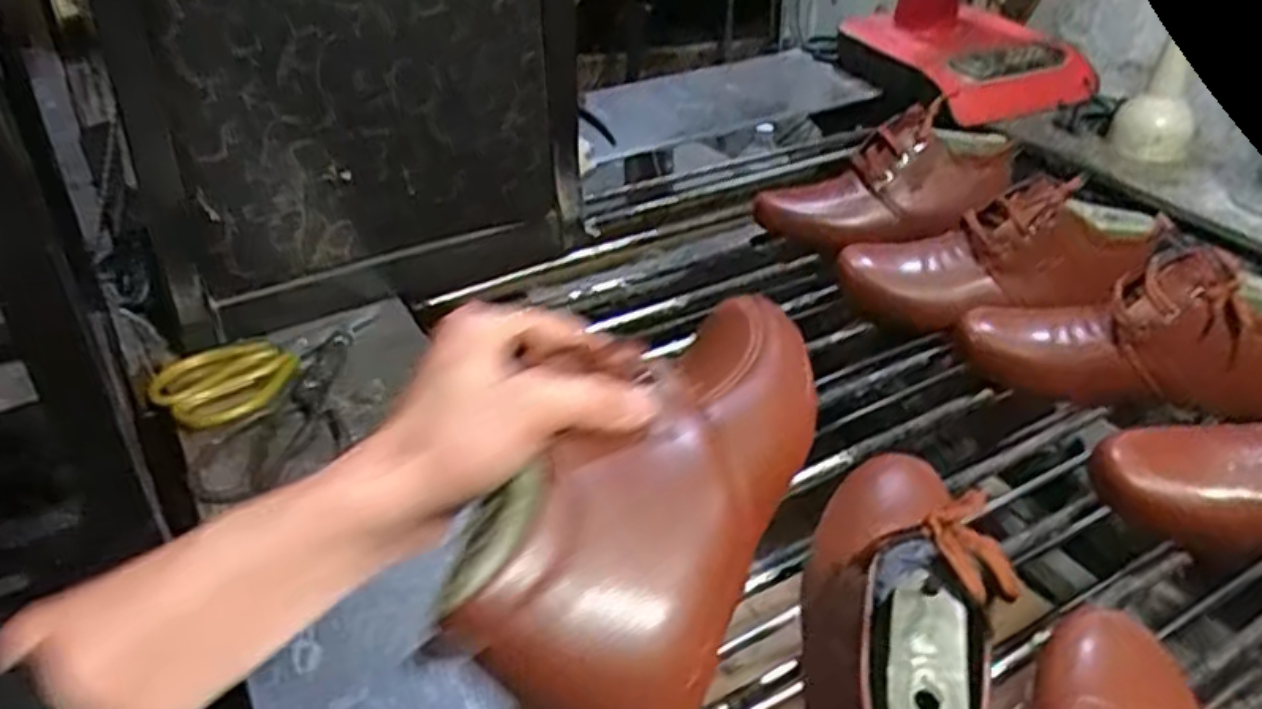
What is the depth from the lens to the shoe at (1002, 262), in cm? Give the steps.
Edges: (839, 281), (1170, 224)
Real size across the view ≈ 30.2 cm
Apparent size = √((1170 - 839)² + (281 - 224)²) = 336 px
Focal length ≈ 920 px
Depth = focal length · real size / apparent size = 920 · 30.2 / 336 = 82.7 cm
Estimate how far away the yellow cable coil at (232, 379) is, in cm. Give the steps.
Edges: (151, 401), (299, 359)
Real size across the view ≈ 12.8 cm
Apparent size = √((299 - 151)² + (401 - 359)²) = 154 px
Depth = focal length · real size / apparent size = 920 · 12.8 / 154 = 76.5 cm
